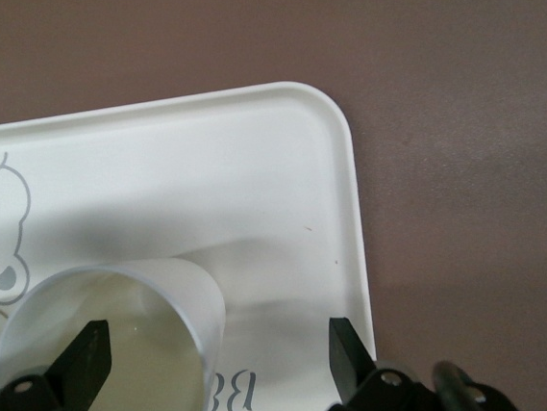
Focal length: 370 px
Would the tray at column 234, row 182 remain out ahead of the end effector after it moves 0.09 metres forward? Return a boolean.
false

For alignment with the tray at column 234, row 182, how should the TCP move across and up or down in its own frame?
To center the tray at column 234, row 182 on the tool axis, the gripper moves 0.006 metres to the right and 0.059 metres up.

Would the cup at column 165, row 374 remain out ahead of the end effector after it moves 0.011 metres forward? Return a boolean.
true

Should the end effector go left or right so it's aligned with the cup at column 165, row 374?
Horizontally, the cup at column 165, row 374 is offset from the gripper to the left.

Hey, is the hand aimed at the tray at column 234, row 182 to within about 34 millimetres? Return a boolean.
false

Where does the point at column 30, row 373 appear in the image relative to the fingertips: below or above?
The point at column 30, row 373 appears below the fingertips in the image.

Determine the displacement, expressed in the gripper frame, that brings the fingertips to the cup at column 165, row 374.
The hand-frame displacement from the fingertips to the cup at column 165, row 374 is 0.029 metres to the left, 0.039 metres down and 0.023 metres forward.

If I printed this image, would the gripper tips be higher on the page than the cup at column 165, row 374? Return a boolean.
True.

